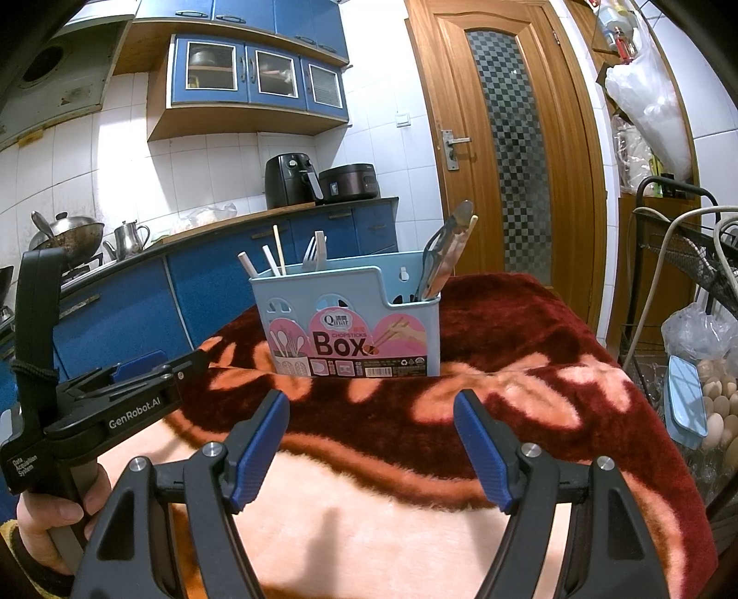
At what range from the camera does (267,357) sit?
0.372 meters

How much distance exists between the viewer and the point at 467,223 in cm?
19.0

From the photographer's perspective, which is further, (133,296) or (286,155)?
(286,155)

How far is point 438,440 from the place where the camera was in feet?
0.612

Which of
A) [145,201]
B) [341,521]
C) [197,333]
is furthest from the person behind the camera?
[145,201]

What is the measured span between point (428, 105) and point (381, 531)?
158.1 cm

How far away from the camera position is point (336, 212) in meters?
1.126

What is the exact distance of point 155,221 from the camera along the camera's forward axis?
0.892m

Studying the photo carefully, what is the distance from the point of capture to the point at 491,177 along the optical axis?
3.282 ft

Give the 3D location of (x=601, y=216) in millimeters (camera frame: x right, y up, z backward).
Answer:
(1083, 488, -928)

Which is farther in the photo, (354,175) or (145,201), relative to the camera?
(354,175)

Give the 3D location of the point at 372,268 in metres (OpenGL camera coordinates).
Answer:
(0.002, 0.044, -0.237)

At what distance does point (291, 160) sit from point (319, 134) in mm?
645

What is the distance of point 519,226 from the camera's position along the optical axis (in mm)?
1073

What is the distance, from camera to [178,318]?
2.110 feet

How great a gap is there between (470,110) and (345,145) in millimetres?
853

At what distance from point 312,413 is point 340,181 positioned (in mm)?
1351
